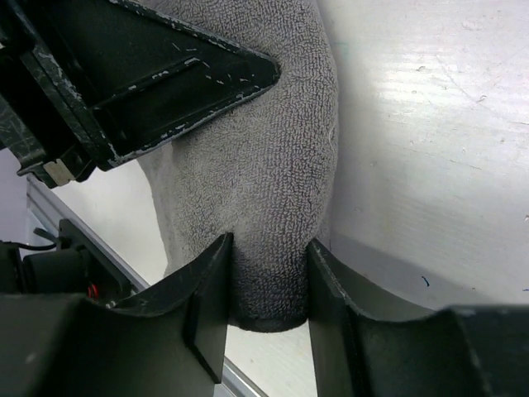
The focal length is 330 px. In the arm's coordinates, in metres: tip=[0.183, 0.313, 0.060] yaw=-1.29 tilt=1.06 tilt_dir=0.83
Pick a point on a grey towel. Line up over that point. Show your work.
Grey towel: at (250, 175)
Going straight down, the gripper lands at: (268, 242)
Error right in the image ≈ -0.003 m
Error up in the image ≈ 0.031 m
Image right, in the arm's axes = (cos(yaw), sin(yaw)) = (cos(-1.29), sin(-1.29)) = (0.277, -0.961)
Image up, in the arm's axes = (-sin(yaw), cos(yaw)) = (0.961, 0.277)
Move = error right * image right + error up * image up = -0.003 * (0.277, -0.961) + 0.031 * (0.961, 0.277) = (0.029, 0.011) m
Goal = tip + move = (0.183, 0.313) + (0.029, 0.011) = (0.212, 0.324) m
Distance to move = sqrt(0.029^2 + 0.011^2) = 0.031 m
Already lined up (within 0.02 m)? 0.031 >= 0.02, so no
